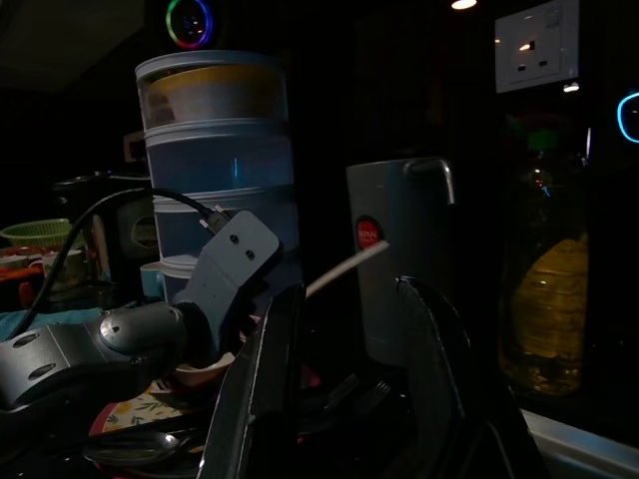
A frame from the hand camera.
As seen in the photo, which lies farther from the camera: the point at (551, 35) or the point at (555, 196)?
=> The point at (551, 35), it's more distant.
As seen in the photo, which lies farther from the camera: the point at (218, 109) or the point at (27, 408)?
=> The point at (218, 109), it's more distant.
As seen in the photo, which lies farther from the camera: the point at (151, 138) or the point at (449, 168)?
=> The point at (151, 138), it's more distant.
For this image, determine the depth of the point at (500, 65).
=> 485 millimetres or so.
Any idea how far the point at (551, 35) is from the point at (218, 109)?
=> roughly 435 millimetres
